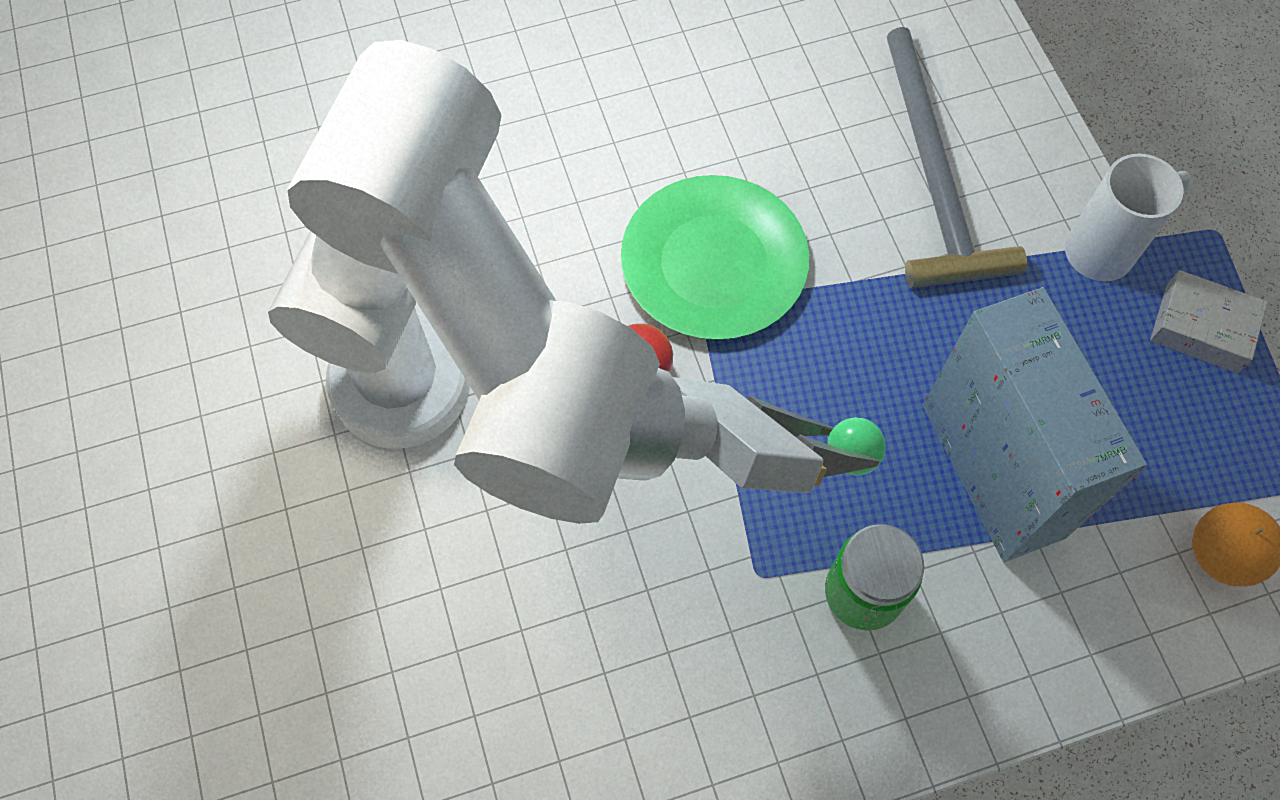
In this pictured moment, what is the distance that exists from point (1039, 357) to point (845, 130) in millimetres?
405

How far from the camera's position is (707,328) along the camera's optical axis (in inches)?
43.88

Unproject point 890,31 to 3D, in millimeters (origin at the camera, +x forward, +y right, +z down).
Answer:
(1244, 261, -384)

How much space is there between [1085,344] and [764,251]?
31.4cm

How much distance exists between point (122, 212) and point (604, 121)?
19.22 inches

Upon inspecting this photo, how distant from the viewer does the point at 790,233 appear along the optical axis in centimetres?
115.5

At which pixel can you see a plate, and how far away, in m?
(715, 257), 1.156 m

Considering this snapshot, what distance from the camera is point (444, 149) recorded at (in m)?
0.70

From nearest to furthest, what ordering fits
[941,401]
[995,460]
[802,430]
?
[802,430], [995,460], [941,401]

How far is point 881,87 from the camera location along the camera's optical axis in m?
1.24

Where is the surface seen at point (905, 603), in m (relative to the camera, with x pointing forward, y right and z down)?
(0.948, 0.211, 0.161)

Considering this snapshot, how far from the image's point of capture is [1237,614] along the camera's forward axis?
1.02 meters

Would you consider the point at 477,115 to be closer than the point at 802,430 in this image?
Yes

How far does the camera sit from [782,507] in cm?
105.9

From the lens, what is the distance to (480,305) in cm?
69.8

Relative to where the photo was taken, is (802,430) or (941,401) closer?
(802,430)

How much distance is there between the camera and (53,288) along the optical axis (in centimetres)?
114.9

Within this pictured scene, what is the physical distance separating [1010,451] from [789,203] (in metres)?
0.36
